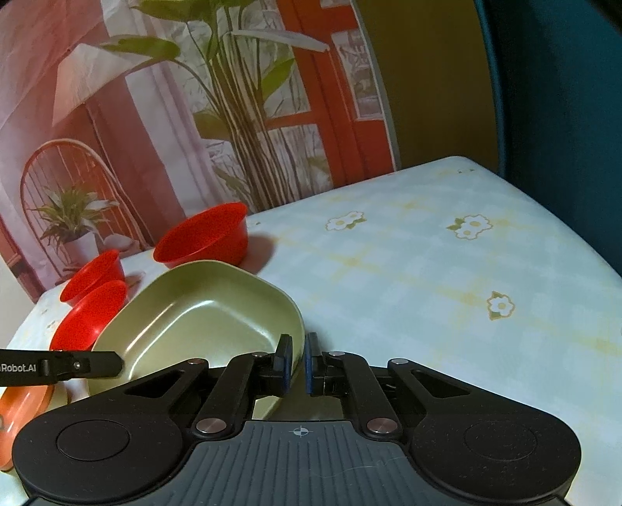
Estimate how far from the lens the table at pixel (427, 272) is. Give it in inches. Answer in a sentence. The table at pixel (427, 272) is at a depth of 8.6 inches.
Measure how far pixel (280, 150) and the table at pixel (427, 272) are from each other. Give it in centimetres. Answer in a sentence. A string stretched from pixel (280, 150) to the table at pixel (427, 272) would measure 33.1 centimetres.
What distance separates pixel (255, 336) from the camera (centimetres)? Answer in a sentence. Pixel (255, 336) sits 18.3 centimetres from the camera.
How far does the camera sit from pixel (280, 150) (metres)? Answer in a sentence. In this image, the depth of pixel (280, 150) is roughly 0.446 metres.
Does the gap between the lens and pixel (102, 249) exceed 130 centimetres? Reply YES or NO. NO
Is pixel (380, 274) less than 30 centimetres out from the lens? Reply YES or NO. YES
